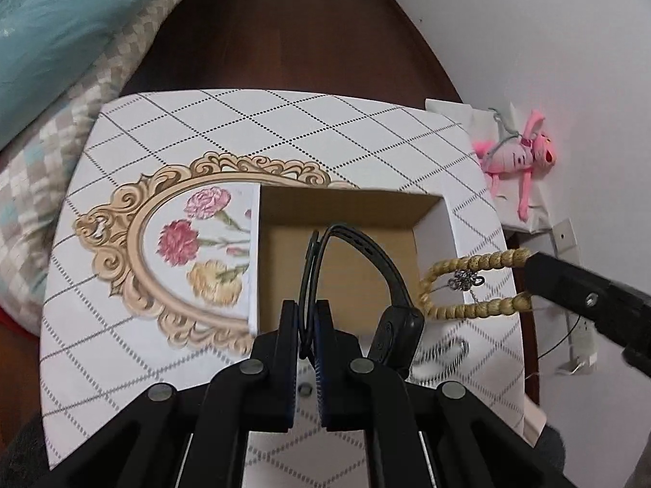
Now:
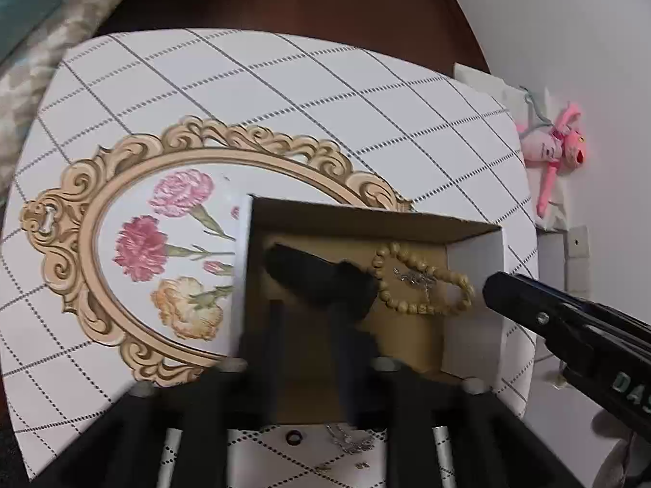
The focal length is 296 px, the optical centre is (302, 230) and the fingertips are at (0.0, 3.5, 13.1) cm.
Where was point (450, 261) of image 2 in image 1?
[417, 241]
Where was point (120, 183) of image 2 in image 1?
[160, 199]
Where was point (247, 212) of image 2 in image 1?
[257, 205]
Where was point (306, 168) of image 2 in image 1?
[296, 181]
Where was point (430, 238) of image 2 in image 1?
[396, 221]
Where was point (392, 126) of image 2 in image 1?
[359, 148]
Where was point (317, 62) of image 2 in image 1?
[299, 108]
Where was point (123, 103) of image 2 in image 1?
[157, 144]
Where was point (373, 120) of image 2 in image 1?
[344, 145]
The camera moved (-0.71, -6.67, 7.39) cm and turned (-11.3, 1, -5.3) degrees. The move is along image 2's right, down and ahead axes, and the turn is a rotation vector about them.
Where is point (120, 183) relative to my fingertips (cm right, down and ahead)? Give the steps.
Same point in image 1: (160, 199)
Lens distortion: significant, but it mostly cancels in the depth
With the camera's turn undone = (160, 199) rotated by (11.3, -1, 5.3) degrees = (153, 123)
Disparity in y = 123 - 183 = -60 px
Pixels from centre = 123 - 230 = -107 px
Depth = (focal length × move down - pixels from centre × move ahead) / disparity = (296 × (-6.67) - (-107) × 7.39) / (-60) = (-1974.32 - (-790.73)) / (-60) = -1183.59 / (-60) = 19.7 cm
Right of the camera ≈ -14.2 cm
Down from the camera ≈ -3.7 cm
Offset = (right, down, depth) - fingertips = (-14.2, -3.7, 19.7) - (0.0, 3.5, 13.1) = (-14.2, -7.2, 6.6) cm
If I closed now, would that point be between the fingertips? no
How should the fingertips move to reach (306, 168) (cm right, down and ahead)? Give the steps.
Same point in image 1: (296, 181)
Lens distortion: small
With the camera's turn undone = (296, 181) rotated by (11.3, -1, 5.3) degrees = (298, 118)
Disparity in y = 118 - 168 = -50 px
Pixels from centre = 118 - 230 = -112 px
Depth = (focal length × move down - pixels from centre × move ahead) / disparity = (296 × (-6.67) - (-112) × 7.39) / (-50) = (-1974.32 - (-827.68)) / (-50) = -1146.64 / (-50) = 22.9 cm
Right of the camera = (x - centre x) × depth / focal length = (306 - 302) × 22.9 / 296 = 0.3 cm
Down from the camera = (y - centre y) × depth / focal length = (168 - 230) × 22.9 / 296 = -4.8 cm
Offset = (right, down, depth) - fingertips = (0.3, -4.8, 22.9) - (0.0, 3.5, 13.1) = (0.3, -8.3, 9.8) cm
If I closed now, would that point be between the fingertips? no
